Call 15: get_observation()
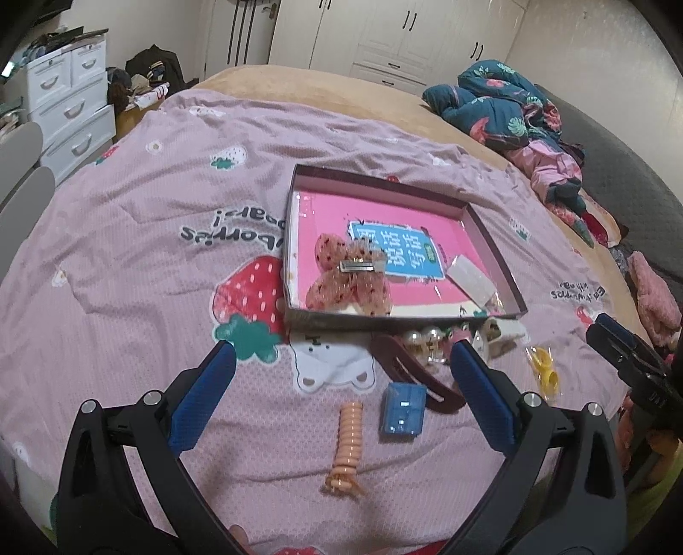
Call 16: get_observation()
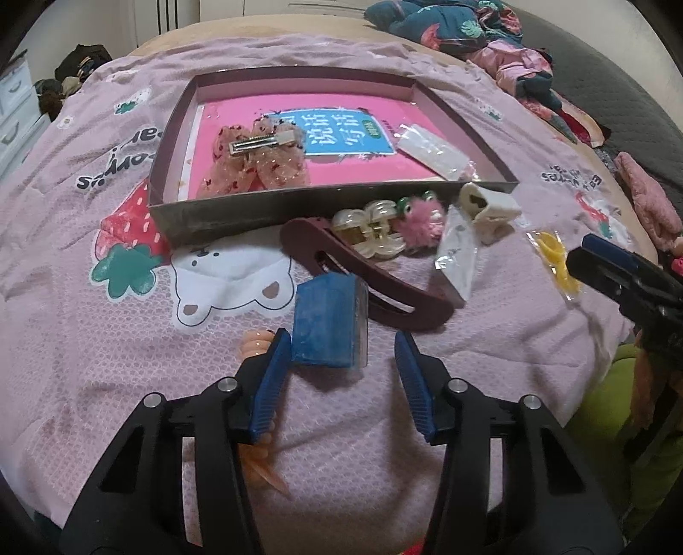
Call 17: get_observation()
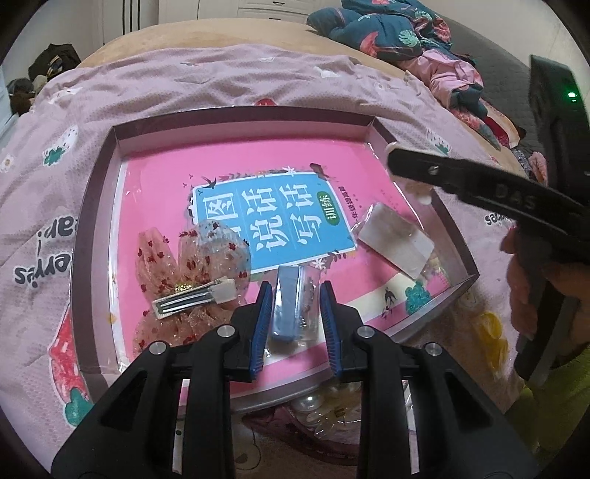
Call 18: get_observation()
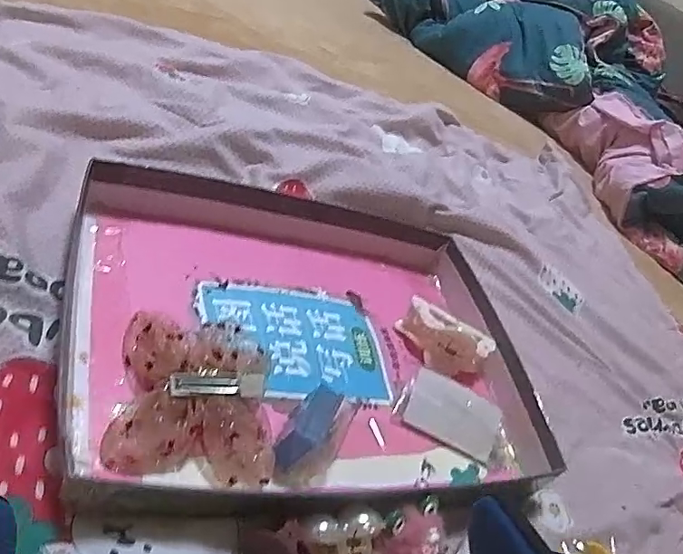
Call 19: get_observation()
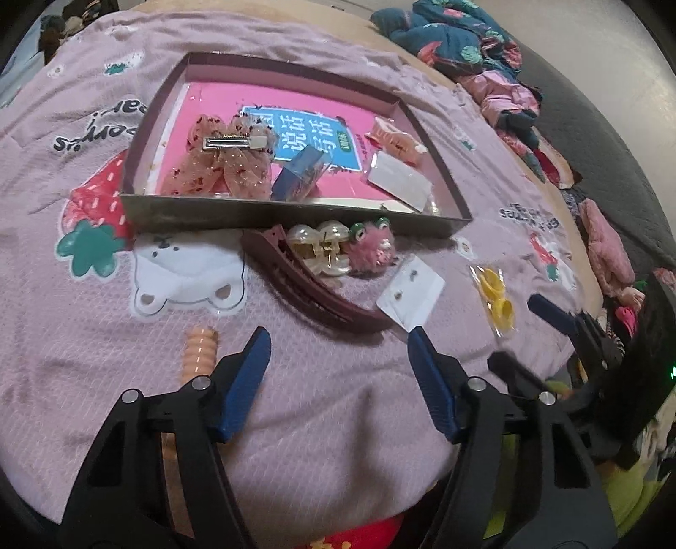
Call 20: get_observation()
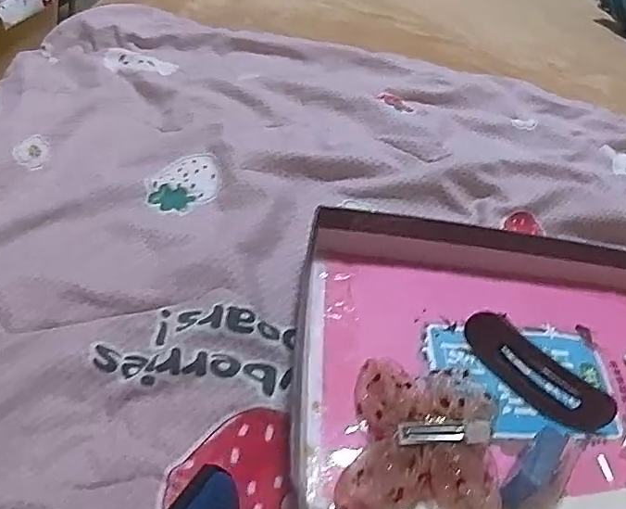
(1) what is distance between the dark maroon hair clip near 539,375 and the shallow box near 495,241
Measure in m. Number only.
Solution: 0.119
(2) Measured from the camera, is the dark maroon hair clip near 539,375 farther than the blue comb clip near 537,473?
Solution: yes
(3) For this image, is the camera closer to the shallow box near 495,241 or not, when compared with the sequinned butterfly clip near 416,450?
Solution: no
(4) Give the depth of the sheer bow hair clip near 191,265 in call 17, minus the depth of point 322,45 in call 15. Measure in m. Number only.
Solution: -1.662
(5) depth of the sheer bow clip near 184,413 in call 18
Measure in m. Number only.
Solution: 0.252
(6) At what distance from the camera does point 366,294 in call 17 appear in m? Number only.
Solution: 0.166
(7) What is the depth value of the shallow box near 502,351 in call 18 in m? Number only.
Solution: 0.415
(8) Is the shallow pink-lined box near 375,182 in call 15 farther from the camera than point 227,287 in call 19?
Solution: yes
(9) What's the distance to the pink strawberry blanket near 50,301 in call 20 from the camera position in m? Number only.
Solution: 0.342
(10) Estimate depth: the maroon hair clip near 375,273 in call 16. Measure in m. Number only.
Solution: 0.133
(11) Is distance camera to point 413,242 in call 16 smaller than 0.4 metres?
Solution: yes
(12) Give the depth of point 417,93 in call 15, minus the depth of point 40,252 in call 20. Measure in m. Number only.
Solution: 1.844
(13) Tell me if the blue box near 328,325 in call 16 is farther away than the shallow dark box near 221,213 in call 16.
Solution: no
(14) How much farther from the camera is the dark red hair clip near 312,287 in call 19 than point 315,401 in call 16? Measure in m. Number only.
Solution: 0.028
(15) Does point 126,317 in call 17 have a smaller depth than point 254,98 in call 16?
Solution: yes
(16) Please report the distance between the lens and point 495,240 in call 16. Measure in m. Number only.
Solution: 0.200
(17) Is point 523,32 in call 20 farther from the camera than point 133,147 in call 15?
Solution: yes
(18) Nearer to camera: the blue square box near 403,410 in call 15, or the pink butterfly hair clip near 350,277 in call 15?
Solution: blue square box
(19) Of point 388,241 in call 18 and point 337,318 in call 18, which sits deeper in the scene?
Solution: point 388,241 in call 18
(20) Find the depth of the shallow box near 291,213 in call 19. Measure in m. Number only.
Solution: 0.161
